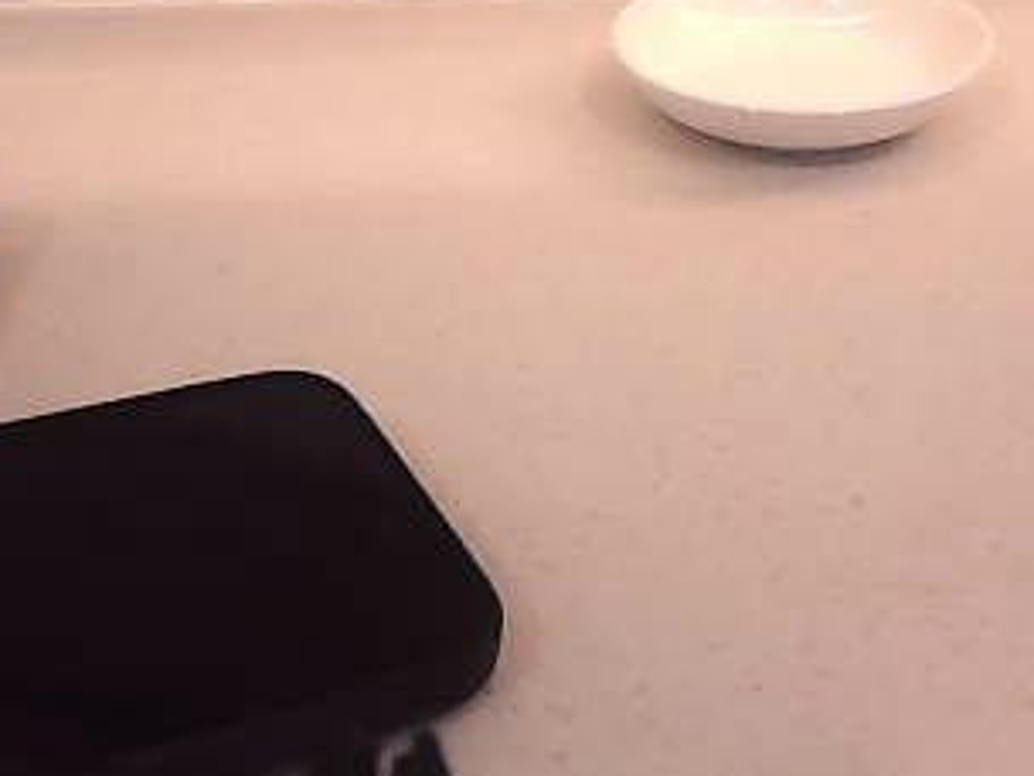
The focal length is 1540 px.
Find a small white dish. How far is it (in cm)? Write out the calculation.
Pixel: (763, 56)
Edges: (620, 57), (988, 57)
Size in pixels = 988 - 620 = 368 px
Physical size ≈ 9.8 cm
Distance = focal length × physical size / size in pixels = 1540 × 9.8 / 368 = 41.0 cm
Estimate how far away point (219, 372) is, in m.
0.322
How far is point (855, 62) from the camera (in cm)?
43.9
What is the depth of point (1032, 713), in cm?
23.5
